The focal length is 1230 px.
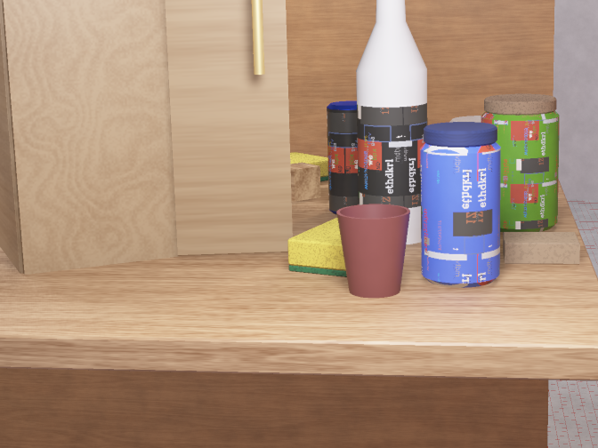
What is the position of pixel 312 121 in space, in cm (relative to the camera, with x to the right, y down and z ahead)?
(2.3, -16.8, 201.1)

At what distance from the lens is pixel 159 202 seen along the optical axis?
1290mm

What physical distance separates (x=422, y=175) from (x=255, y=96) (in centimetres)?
21.3

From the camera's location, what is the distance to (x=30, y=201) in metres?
1.238

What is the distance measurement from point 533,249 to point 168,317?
1.256 ft

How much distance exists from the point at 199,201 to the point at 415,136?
0.786 feet

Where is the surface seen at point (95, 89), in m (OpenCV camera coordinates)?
(-0.206, -0.137, 1.241)

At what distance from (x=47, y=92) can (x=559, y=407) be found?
1578 mm

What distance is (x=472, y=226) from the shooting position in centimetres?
113.9

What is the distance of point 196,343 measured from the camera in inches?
40.30

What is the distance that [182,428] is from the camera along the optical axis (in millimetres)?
2159

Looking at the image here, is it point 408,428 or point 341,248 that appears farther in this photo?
point 408,428

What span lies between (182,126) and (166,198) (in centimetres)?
7.9

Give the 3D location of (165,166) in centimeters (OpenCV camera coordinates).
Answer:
(-13.9, -6.0, 128.5)

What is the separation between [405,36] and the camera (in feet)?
4.279

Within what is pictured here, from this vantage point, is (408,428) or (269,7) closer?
(269,7)

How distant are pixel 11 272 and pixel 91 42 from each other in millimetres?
251

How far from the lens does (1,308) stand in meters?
1.131

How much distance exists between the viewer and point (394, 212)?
3.802 feet

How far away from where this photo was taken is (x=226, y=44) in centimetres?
125.6

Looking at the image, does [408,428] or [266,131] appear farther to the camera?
[408,428]
